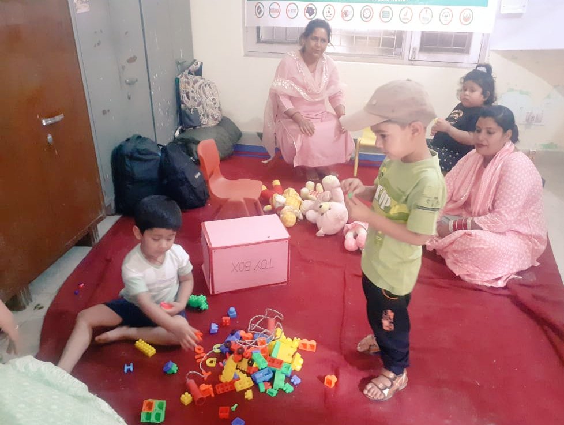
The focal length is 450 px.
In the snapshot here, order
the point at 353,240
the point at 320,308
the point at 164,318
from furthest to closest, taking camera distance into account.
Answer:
the point at 353,240
the point at 320,308
the point at 164,318

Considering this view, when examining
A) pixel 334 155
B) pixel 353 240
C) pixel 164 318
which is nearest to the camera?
pixel 164 318

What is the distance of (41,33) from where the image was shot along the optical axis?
186cm

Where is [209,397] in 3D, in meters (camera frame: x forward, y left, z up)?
(1.56, 0.25, -0.64)

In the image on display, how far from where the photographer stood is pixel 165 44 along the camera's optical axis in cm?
335

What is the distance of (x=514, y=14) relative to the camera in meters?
3.37

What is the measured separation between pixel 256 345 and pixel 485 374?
88 cm

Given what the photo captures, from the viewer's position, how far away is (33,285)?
2.12 meters

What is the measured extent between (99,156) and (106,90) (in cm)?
38

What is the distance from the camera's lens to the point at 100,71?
246 cm

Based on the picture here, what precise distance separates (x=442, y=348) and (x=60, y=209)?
1797 mm

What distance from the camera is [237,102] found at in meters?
4.03

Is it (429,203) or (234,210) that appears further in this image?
(234,210)

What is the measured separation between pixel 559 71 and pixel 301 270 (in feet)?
9.11

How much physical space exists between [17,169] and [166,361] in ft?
3.18

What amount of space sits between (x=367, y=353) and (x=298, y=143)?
73.0 inches

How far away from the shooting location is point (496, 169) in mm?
2186

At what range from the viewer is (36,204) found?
193 cm

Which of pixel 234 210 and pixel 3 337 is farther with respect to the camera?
pixel 234 210

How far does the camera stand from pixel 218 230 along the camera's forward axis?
6.82ft

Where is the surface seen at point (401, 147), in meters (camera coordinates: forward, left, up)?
(1.24, -0.33, 0.18)

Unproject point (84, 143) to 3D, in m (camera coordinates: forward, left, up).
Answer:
(2.23, 0.98, 0.34)
